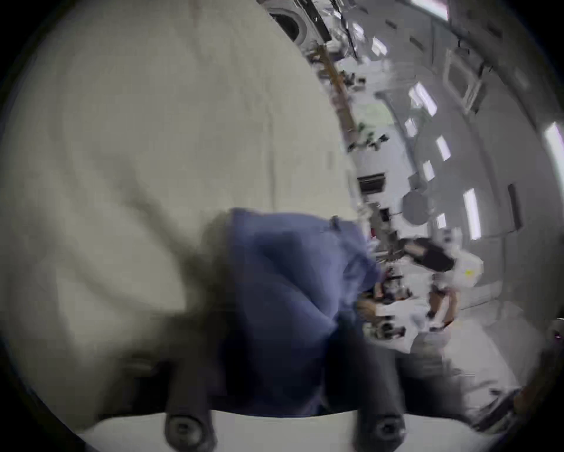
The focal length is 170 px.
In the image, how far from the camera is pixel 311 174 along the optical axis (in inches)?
11.62

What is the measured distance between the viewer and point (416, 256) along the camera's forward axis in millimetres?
251

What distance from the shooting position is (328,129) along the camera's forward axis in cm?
60.9

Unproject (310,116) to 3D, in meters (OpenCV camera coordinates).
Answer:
(0.073, -0.289, 0.378)

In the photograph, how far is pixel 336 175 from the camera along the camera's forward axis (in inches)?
21.23

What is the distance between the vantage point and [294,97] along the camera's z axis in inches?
11.75

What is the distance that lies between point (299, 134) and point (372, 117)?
5.493 meters

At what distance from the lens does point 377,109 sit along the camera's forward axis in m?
3.910

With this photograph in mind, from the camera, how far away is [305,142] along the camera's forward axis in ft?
0.989

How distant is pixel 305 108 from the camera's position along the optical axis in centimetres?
35.6

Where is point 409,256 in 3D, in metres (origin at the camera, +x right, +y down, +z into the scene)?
(0.250, 0.058, 0.264)

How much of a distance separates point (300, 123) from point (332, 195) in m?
0.213

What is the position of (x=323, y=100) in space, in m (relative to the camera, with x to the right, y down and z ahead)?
(0.243, -0.736, 0.780)

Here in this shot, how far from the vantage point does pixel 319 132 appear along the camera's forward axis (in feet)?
1.448
